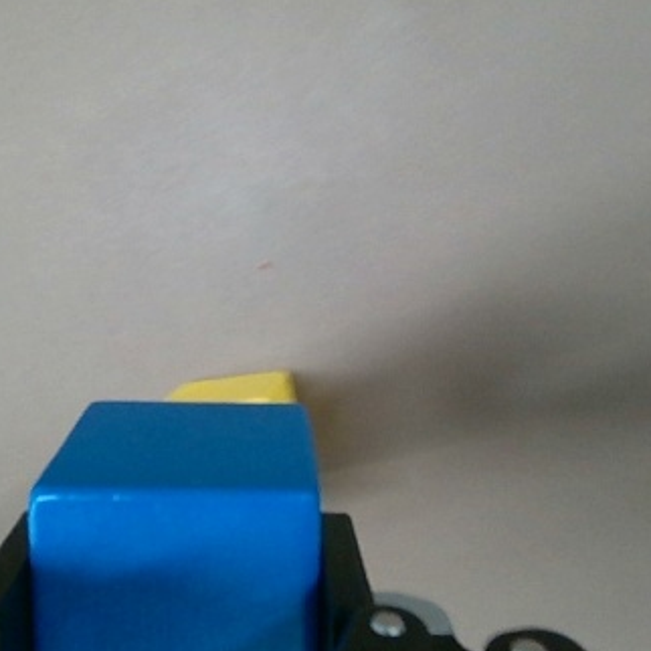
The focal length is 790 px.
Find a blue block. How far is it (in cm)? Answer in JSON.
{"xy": [176, 512], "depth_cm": 13.6}
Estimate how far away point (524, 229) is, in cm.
31.2
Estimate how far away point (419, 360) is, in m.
0.33
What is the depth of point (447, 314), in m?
0.32
